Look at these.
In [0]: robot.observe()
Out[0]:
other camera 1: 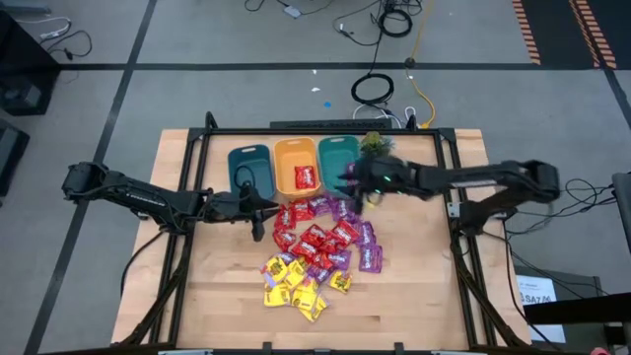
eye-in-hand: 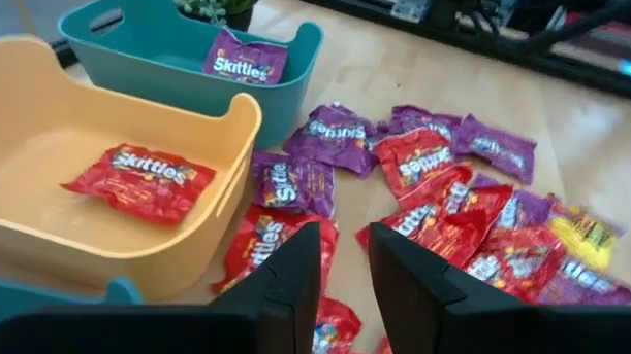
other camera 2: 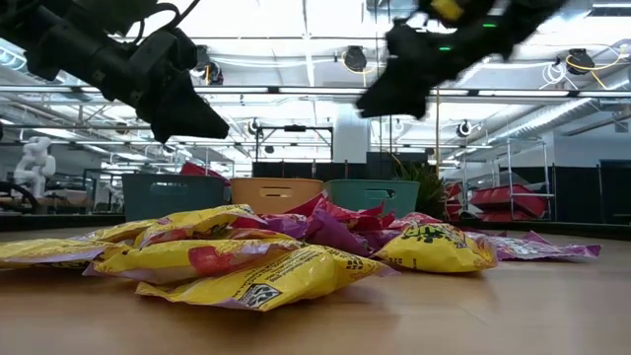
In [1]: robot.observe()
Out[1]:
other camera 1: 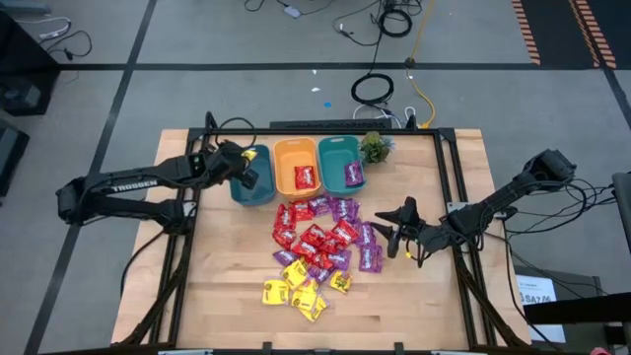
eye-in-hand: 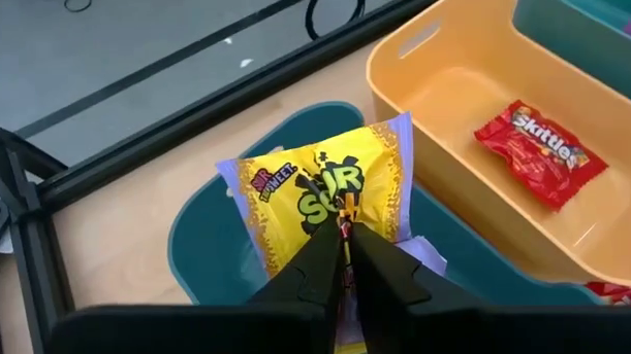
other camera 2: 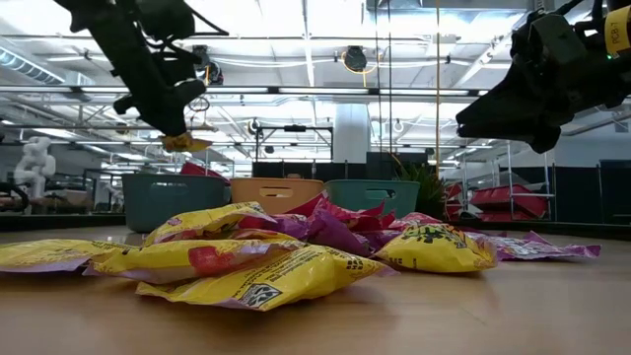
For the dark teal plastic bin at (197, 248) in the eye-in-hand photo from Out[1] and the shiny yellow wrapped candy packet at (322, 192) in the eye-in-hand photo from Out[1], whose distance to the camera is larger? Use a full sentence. Of the dark teal plastic bin at (197, 248) in the eye-in-hand photo from Out[1] and the shiny yellow wrapped candy packet at (322, 192) in the eye-in-hand photo from Out[1], the one with the larger depth is the dark teal plastic bin.
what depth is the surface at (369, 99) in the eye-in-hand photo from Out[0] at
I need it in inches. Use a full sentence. Relative to the camera, the surface at (369, 99) in the eye-in-hand photo from Out[0] sits at a depth of 16.1 in.
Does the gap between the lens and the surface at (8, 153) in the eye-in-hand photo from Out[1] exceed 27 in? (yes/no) No
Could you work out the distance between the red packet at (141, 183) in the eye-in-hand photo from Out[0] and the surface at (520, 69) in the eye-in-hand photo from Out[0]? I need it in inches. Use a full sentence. From the red packet at (141, 183) in the eye-in-hand photo from Out[0] to the surface at (520, 69) in the eye-in-hand photo from Out[0] it is 23.0 in.
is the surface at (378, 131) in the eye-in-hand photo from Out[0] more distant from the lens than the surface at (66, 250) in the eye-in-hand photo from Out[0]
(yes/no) Yes
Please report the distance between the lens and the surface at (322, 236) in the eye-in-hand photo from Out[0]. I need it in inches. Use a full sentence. The surface at (322, 236) in the eye-in-hand photo from Out[0] appears at a camera distance of 9.8 in.
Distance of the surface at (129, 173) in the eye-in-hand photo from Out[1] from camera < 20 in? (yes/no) Yes
